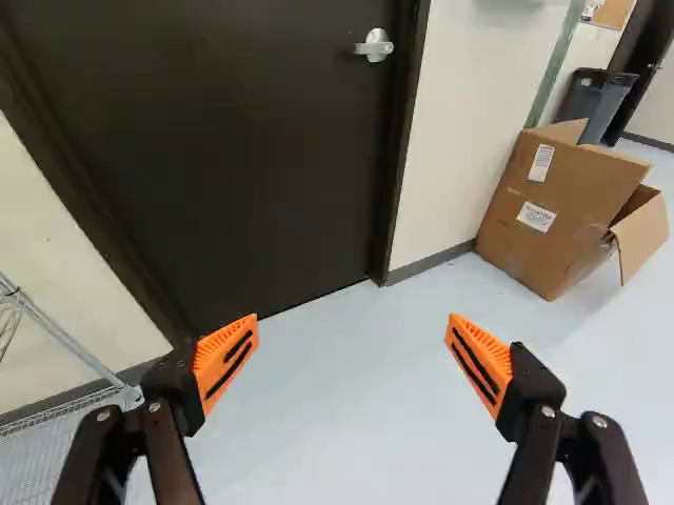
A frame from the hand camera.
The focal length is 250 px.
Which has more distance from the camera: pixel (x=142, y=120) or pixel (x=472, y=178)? pixel (x=472, y=178)
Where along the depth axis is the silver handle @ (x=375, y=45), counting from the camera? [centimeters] approximately 67.5 centimetres
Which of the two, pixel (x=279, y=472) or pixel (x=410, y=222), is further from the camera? pixel (x=410, y=222)
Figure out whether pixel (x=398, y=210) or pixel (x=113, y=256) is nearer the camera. pixel (x=113, y=256)
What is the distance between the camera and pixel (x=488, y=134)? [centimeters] approximately 106.3 centimetres
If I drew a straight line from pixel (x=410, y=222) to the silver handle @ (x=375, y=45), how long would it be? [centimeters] approximately 68.1 centimetres
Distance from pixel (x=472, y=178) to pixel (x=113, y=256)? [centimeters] approximately 139.9 centimetres
